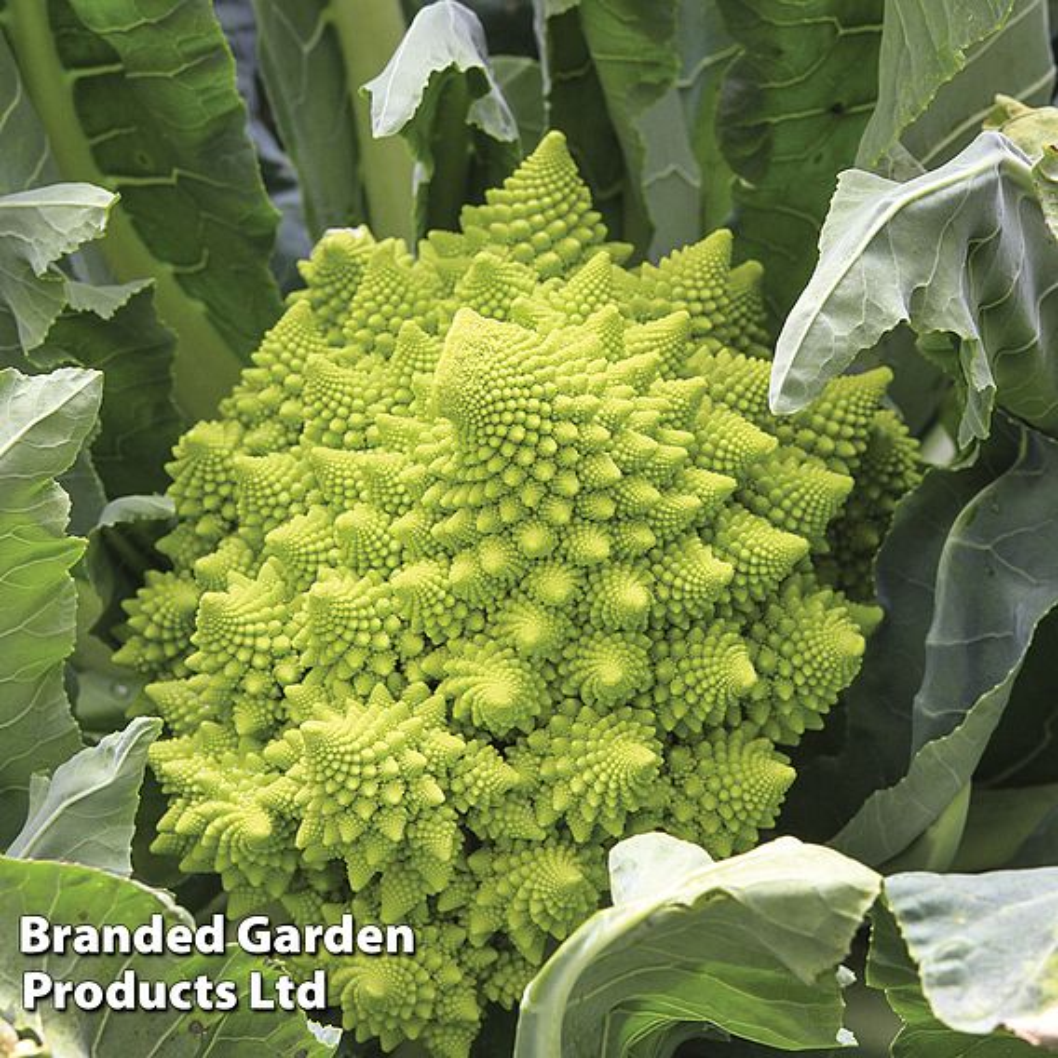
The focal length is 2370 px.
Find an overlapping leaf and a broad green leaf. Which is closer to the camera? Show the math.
Overlapping leaf: at (701, 950), depth ≈ 38.1 cm
Broad green leaf: at (891, 652), depth ≈ 47.4 cm
Compare the depths: 38.1 < 47.4
Answer: overlapping leaf
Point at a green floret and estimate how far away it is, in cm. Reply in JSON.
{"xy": [498, 595], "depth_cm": 44.1}
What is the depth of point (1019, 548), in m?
0.449
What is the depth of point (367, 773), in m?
0.422
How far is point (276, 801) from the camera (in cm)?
42.9
